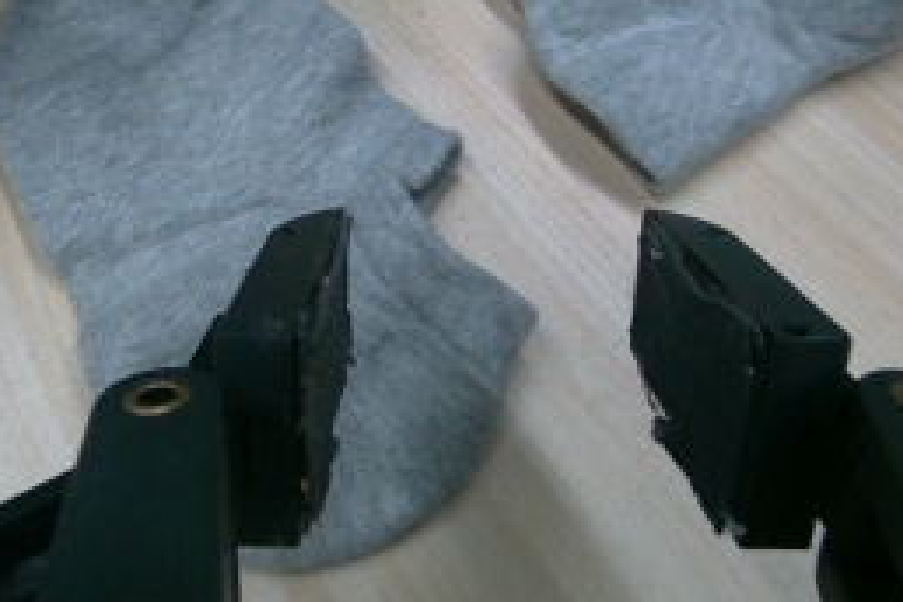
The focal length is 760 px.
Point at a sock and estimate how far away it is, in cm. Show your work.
Position in the image: (194, 120)
Edges: (78, 317), (456, 150)
Size in pixels = sqrt((456 - 78)**2 + (317 - 150)**2) = 413 px
Actual size ~ 8.1 cm
Distance = focal length * actual size / size in pixels = 760 * 8.1 / 413 = 14.9 cm
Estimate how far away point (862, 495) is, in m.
0.065
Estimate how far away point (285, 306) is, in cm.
7.4
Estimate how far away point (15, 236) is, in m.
0.155
